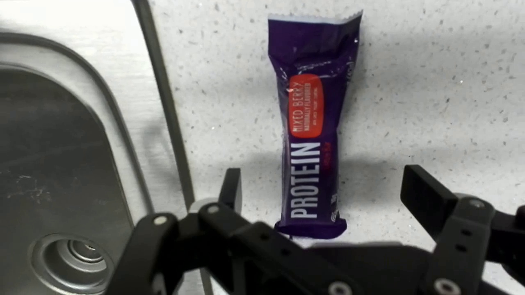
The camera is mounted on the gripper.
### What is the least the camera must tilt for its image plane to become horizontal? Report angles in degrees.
25 degrees

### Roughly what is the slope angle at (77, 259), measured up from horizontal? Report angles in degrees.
7 degrees

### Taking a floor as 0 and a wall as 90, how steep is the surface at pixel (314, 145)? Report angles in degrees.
4 degrees

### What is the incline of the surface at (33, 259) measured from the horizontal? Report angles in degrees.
23 degrees

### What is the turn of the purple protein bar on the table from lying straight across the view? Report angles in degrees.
89 degrees

